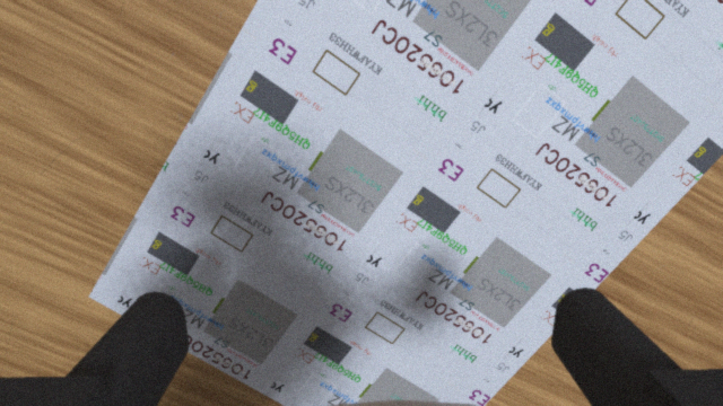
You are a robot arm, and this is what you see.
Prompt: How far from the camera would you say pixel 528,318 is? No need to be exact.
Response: 23 cm

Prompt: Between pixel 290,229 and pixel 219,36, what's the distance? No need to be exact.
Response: 9 cm

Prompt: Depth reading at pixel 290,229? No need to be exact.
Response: 21 cm

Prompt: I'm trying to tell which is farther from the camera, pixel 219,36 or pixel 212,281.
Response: pixel 212,281

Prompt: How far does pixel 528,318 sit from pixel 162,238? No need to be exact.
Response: 19 cm

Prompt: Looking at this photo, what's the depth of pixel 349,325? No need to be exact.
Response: 23 cm

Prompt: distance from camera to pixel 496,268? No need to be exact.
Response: 22 cm

